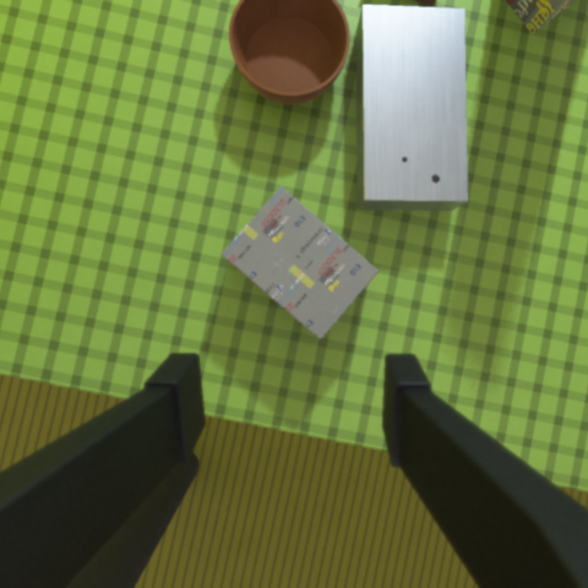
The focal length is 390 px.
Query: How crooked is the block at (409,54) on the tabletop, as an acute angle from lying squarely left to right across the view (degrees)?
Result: ~90°
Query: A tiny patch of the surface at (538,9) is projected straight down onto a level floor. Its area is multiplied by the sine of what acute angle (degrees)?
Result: ~0°
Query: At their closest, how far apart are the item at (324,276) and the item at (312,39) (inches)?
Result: ~2.7 inches
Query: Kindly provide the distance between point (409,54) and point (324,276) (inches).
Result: ~7.1 inches
